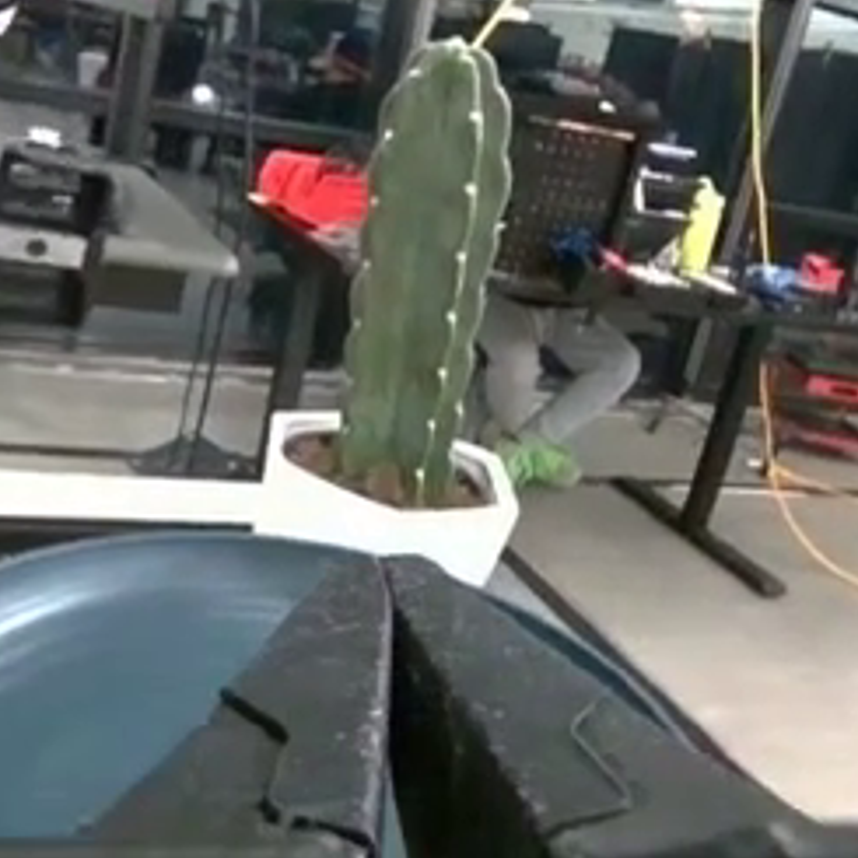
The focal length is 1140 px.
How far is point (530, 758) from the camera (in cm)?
6.7
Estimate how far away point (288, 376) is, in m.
2.74
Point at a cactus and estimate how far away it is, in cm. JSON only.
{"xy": [439, 176], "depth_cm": 53.1}
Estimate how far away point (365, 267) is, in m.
0.56
